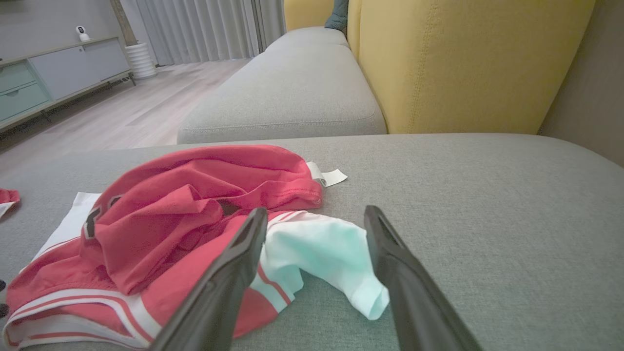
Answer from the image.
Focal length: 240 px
**Question:** Which one is more in the foreground, point (244, 70) or point (263, 223)?
[A] point (244, 70) [B] point (263, 223)
**Answer:** B

**Question:** Compute the depth of point (220, 77) in camera coordinates.
[A] 100 inches [B] 207 inches [C] 427 inches [D] 48 inches
**Answer:** A

**Question:** Say whether point (124, 86) is located less than 200 inches from the camera that shot this.
[A] Yes [B] No
**Answer:** A

**Question:** Work out how far point (522, 327) is from the camera's viewpoint.
[A] 3 inches [B] 6 inches
**Answer:** B

**Question:** I want to know how far point (285, 266) is from the camera.
[A] 3 inches [B] 10 inches [C] 4 inches [D] 7 inches
**Answer:** D

**Question:** If I drew a straight line from point (285, 266) to point (414, 327), how long would it be?
[A] 7 inches [B] 5 inches
**Answer:** B

